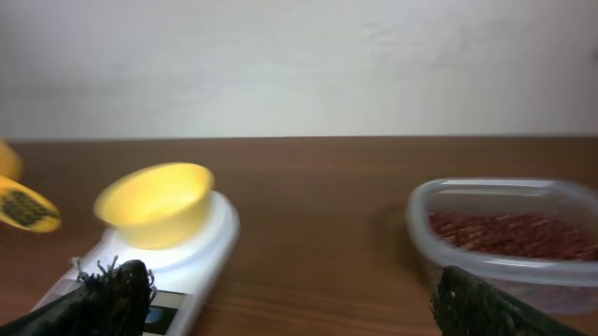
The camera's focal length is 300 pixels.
Would you say the point at column 278, row 255 is behind the point at column 195, row 290, depth-wise, from the camera's view? Yes or no? yes
From the camera, how far is the point at column 409, row 147? Tell me briefly. Somewhere near 21.8 in.
the depth at the point at column 276, row 19? Tell me briefly. Depth: 21.4 in.
Depth reading at the point at column 337, row 124? Tell me briefly. 24.4 in, roughly.
Q: distance between the point at column 56, row 31 and the point at column 337, row 124? Tell me briefly. Close to 24.9 in.
Is the point at column 56, row 31 less than 60 in out from the lens? Yes or no? yes
Depth estimate for the point at column 264, row 161, please. Tell me briefly. 22.1 in.
